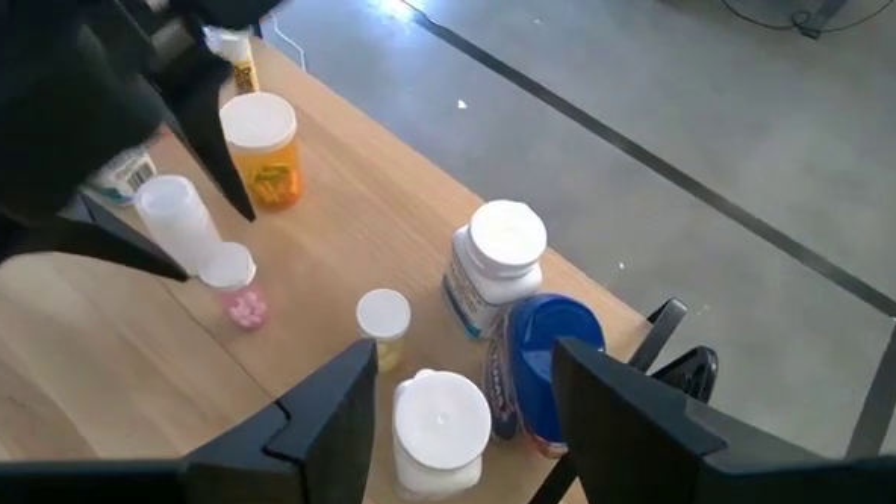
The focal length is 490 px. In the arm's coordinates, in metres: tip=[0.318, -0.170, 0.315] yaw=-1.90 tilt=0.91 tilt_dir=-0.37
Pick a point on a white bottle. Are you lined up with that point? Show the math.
White bottle: at (439, 433)
Where the gripper would land if lowered straight down: (439, 447)
Error right in the image ≈ 0.000 m
Error up in the image ≈ 0.005 m
Image right, in the arm's axes = (cos(yaw), sin(yaw)) = (cos(-1.90), sin(-1.90)) = (-0.323, -0.946)
Image up, in the arm's axes = (-sin(yaw), cos(yaw)) = (0.946, -0.323)
Move = error right * image right + error up * image up = 0.000 * (-0.323, -0.946) + 0.005 * (0.946, -0.323) = (0.005, -0.002) m
Target = tip + move = (0.318, -0.170) + (0.005, -0.002) = (0.323, -0.172) m
Distance to move = sqrt(0.005^2 + (-0.002)^2) = 0.005 m
Lined up (within 0.02 m)? 0.005 < 0.02, so yes
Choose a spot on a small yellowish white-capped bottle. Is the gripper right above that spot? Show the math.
Small yellowish white-capped bottle: at (383, 321)
Where the gripper would land if lowered straight down: (439, 447)
Error right in the image ≈ -0.024 m
Error up in the image ≈ 0.064 m
Image right, in the arm's axes = (cos(yaw), sin(yaw)) = (cos(-1.90), sin(-1.90)) = (-0.323, -0.946)
Image up, in the arm's axes = (-sin(yaw), cos(yaw)) = (0.946, -0.323)
Move = error right * image right + error up * image up = -0.024 * (-0.323, -0.946) + 0.064 * (0.946, -0.323) = (0.068, 0.002) m
Target = tip + move = (0.318, -0.170) + (0.068, 0.002) = (0.386, -0.168) m
Distance to move = sqrt(0.068^2 + 0.002^2) = 0.068 m
Lined up (within 0.02 m)? 0.068 >= 0.02, so no
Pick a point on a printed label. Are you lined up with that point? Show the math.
Printed label: at (468, 298)
Where the gripper would land if lowered straight down: (439, 447)
Error right in the image ≈ 0.021 m
Error up in the image ≈ 0.087 m
Image right, in the arm's axes = (cos(yaw), sin(yaw)) = (cos(-1.90), sin(-1.90)) = (-0.323, -0.946)
Image up, in the arm's axes = (-sin(yaw), cos(yaw)) = (0.946, -0.323)
Move = error right * image right + error up * image up = 0.021 * (-0.323, -0.946) + 0.087 * (0.946, -0.323) = (0.076, -0.048) m
Target = tip + move = (0.318, -0.170) + (0.076, -0.048) = (0.394, -0.218) m
Distance to move = sqrt(0.076^2 + (-0.048)^2) = 0.090 m
Lined up (within 0.02 m)? 0.090 >= 0.02, so no
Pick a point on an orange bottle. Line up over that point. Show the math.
Orange bottle: at (261, 147)
Where the gripper would land if lowered straight down: (439, 447)
Error right in the image ≈ -0.100 m
Error up in the image ≈ 0.168 m
Image right, in the arm's axes = (cos(yaw), sin(yaw)) = (cos(-1.90), sin(-1.90)) = (-0.323, -0.946)
Image up, in the arm's axes = (-sin(yaw), cos(yaw)) = (0.946, -0.323)
Move = error right * image right + error up * image up = -0.100 * (-0.323, -0.946) + 0.168 * (0.946, -0.323) = (0.191, 0.040) m
Target = tip + move = (0.318, -0.170) + (0.191, 0.040) = (0.509, -0.130) m
Distance to move = sqrt(0.191^2 + 0.040^2) = 0.195 m
Lined up before moving (within 0.02 m)? 0.195 >= 0.02, so no
